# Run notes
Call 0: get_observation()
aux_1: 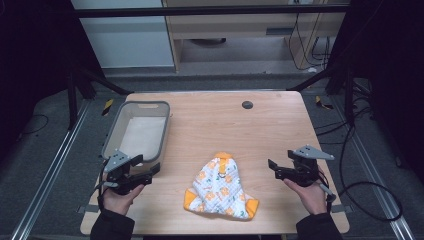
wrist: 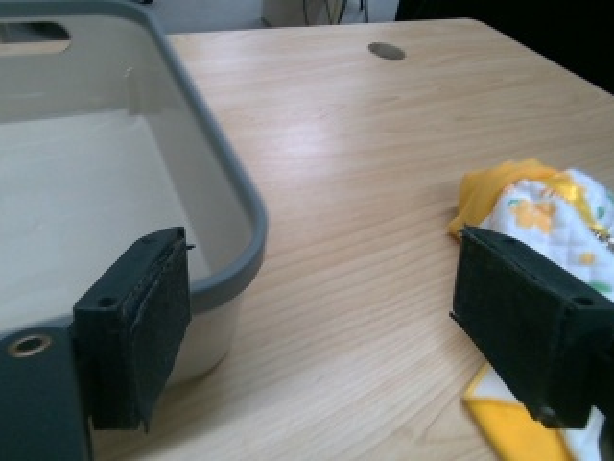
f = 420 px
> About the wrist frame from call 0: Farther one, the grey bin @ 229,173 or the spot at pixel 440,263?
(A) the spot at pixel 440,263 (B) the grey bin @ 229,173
A
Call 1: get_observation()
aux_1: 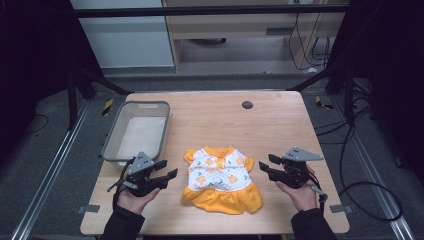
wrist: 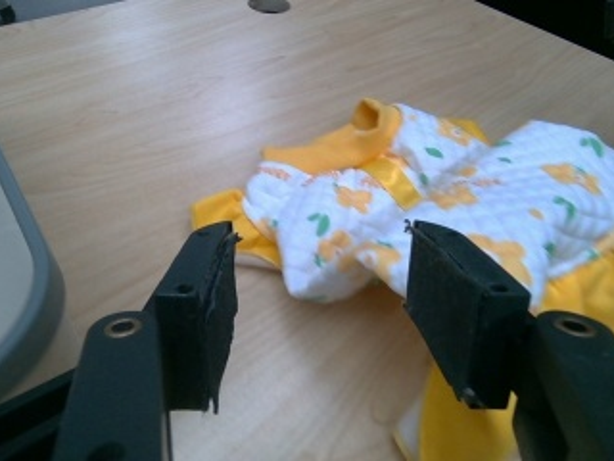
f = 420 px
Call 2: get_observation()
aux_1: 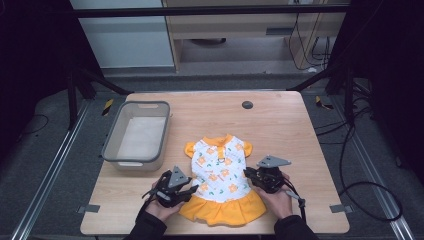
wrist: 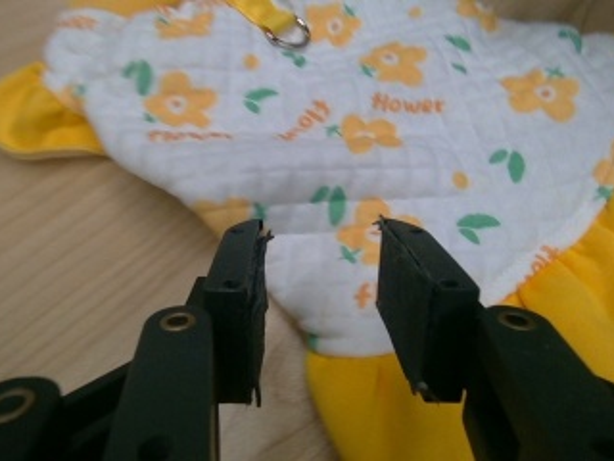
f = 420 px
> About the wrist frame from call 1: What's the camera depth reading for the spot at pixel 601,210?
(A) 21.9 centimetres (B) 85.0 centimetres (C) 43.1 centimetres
A
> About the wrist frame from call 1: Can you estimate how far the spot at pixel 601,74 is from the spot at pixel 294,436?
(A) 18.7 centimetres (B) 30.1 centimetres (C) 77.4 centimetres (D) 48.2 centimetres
D
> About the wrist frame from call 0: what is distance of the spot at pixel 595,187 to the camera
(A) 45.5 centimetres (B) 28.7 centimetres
B
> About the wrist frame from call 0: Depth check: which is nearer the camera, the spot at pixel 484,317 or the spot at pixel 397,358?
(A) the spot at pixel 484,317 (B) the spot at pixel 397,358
A
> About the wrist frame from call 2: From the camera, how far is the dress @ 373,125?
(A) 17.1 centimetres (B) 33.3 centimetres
A
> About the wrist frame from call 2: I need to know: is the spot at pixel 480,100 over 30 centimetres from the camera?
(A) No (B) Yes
A
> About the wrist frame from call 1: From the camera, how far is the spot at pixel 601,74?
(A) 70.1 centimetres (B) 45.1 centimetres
B
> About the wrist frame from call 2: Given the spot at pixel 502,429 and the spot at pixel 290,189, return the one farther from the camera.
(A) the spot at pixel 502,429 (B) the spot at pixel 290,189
B
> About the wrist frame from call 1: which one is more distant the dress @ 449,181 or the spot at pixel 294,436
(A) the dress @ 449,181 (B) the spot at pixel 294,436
A
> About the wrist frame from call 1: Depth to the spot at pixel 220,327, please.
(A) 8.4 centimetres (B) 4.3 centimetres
A
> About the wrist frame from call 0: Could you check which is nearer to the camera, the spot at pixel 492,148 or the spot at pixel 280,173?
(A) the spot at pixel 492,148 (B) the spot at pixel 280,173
B
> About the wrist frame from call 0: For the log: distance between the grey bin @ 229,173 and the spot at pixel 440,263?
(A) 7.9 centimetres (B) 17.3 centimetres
B
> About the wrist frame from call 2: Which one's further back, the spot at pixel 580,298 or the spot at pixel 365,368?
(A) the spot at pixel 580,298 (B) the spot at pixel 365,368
A
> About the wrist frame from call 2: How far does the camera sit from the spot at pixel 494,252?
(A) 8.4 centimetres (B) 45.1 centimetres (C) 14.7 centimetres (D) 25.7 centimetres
C
